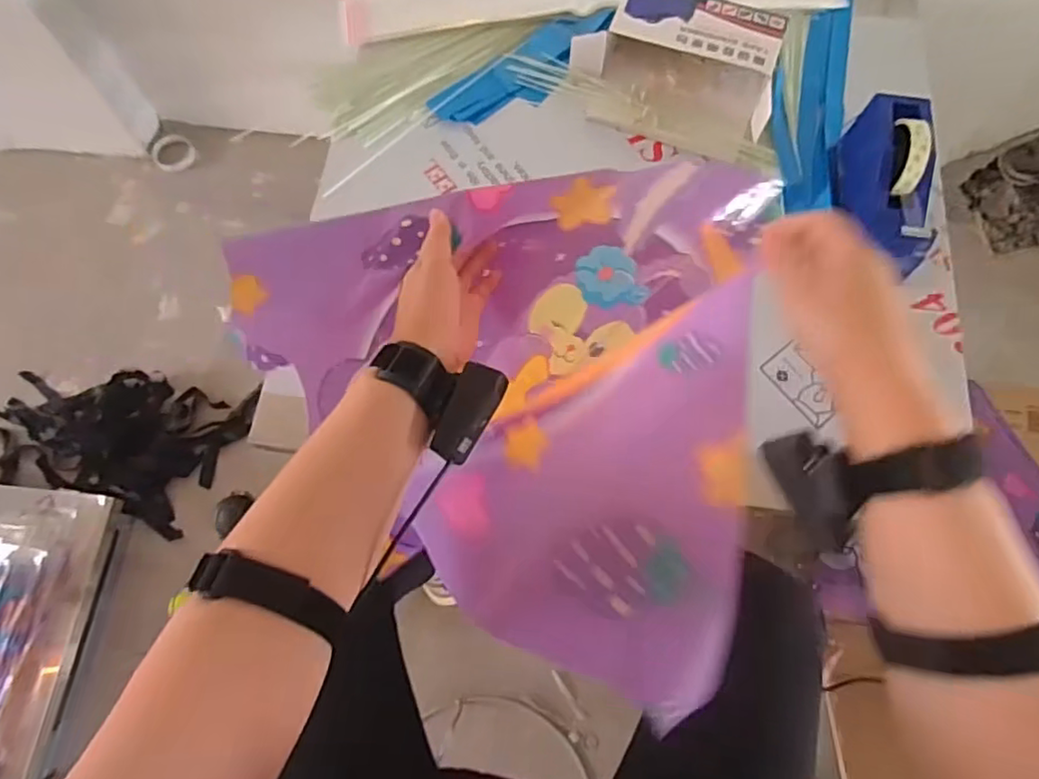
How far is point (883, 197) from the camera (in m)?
0.68
